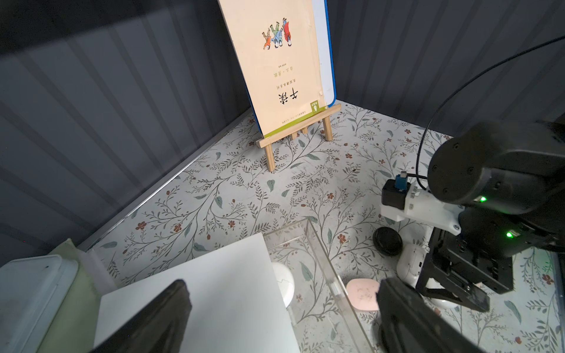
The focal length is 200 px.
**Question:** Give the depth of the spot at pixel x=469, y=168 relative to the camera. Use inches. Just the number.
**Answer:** 6

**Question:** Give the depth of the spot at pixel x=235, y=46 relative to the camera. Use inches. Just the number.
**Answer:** 13

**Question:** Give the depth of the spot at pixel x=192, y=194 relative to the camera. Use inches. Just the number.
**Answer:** 17

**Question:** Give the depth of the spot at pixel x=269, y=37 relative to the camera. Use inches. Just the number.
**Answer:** 14

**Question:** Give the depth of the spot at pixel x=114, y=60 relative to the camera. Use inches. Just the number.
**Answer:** 13

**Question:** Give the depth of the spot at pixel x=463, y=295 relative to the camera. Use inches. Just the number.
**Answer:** 8

